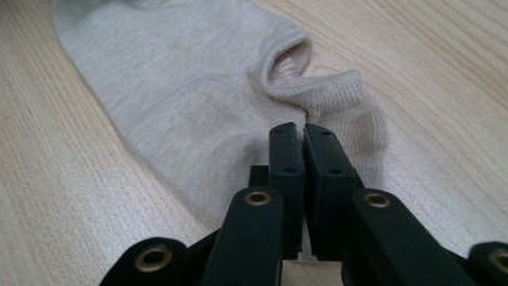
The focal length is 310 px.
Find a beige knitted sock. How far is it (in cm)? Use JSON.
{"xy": [190, 61], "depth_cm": 13.3}
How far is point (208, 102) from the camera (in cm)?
10.8
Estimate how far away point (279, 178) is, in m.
0.074
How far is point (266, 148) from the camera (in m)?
0.099
